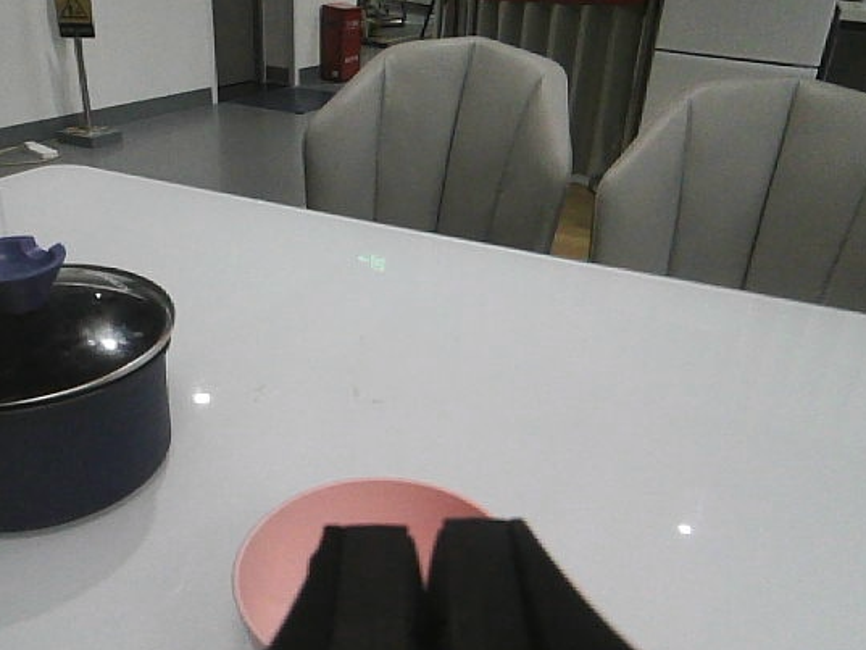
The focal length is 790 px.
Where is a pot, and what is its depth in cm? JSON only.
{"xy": [33, 420], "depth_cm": 42.4}
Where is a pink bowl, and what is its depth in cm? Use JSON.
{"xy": [270, 573], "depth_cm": 38.2}
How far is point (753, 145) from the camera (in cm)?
123.4
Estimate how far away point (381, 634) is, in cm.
8.7
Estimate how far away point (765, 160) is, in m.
1.24
